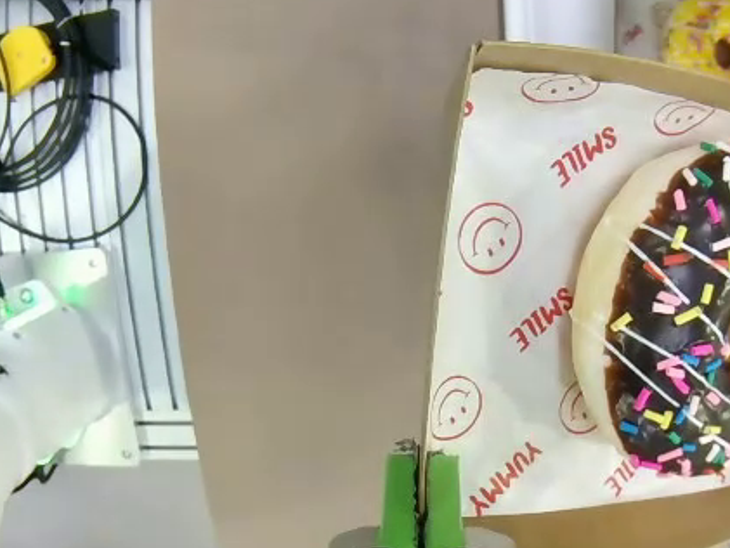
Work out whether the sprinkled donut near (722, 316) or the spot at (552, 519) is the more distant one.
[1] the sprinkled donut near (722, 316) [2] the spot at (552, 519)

[2] the spot at (552, 519)

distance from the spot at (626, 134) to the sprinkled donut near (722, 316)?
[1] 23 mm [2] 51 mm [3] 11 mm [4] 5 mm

[2] 51 mm

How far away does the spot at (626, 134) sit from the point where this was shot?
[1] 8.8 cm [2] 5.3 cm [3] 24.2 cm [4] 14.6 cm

[4] 14.6 cm

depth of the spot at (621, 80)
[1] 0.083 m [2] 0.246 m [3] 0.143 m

[3] 0.143 m

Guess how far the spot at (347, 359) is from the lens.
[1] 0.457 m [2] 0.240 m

[1] 0.457 m

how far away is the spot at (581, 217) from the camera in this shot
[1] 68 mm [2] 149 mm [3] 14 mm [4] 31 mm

[2] 149 mm

